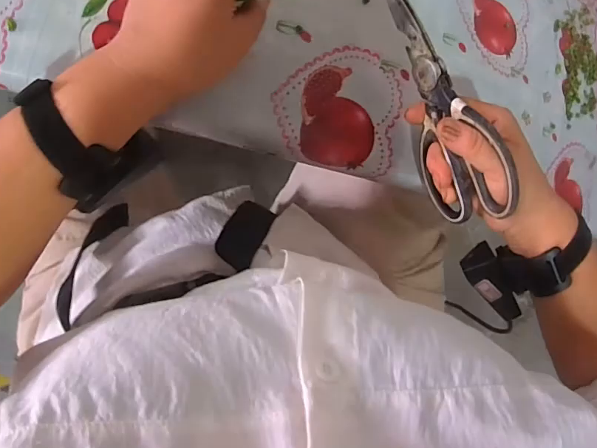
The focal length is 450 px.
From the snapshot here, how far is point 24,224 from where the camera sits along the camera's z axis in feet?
0.720

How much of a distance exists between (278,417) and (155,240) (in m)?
0.235

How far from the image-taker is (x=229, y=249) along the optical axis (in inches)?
12.26

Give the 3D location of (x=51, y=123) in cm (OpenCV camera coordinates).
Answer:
(-12.8, -4.9, 20.6)

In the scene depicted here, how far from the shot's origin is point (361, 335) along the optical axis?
0.678 ft

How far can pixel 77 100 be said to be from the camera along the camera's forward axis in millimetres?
209

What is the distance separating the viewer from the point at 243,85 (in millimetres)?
308

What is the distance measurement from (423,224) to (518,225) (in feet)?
0.471

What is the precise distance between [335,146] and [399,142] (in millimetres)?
58

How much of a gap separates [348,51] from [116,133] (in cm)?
19.1

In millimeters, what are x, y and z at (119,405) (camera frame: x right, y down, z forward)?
(-67, 74, 158)

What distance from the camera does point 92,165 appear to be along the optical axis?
0.236 meters

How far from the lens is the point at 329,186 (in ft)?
1.504

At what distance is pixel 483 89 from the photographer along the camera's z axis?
382 millimetres

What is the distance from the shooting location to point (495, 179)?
0.286m

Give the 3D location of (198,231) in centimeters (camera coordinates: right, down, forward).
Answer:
(-8.2, 0.7, 37.3)

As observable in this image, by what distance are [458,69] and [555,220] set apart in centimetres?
16.3
